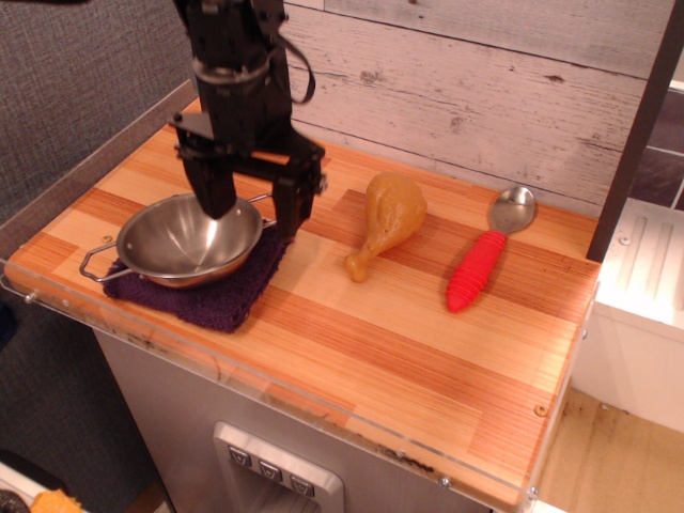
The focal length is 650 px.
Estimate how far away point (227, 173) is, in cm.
42.2
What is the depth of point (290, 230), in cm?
39.6
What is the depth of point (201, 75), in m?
0.34
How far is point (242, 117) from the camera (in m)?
0.35
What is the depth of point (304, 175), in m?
0.38
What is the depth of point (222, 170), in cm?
41.7
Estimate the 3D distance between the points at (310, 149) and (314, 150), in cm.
0.3
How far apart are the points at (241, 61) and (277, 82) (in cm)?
4.0
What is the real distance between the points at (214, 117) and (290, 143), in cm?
4.5
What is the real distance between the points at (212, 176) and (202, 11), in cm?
11.4
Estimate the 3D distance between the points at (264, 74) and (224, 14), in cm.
4.5
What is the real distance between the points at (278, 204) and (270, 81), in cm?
7.0
